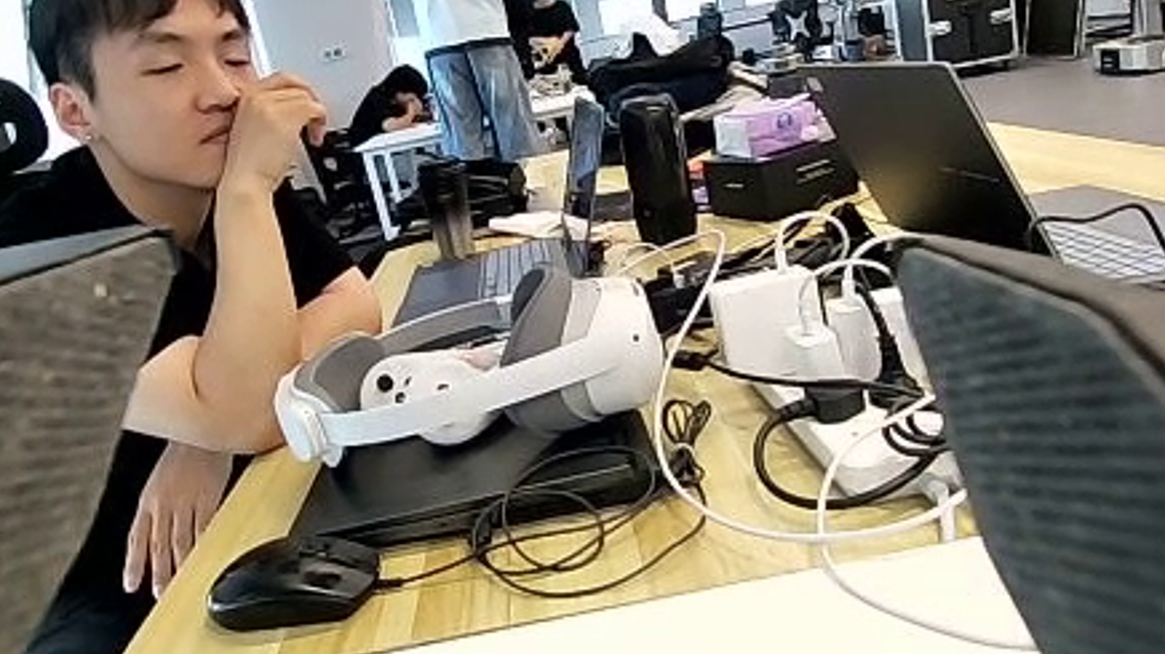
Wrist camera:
object width the black mouse ... 5.2cm
approx. length of the black mouse ... 10.1cm
the black mouse camera range ... 48.4cm
distance camera to the headset ... 55.1cm
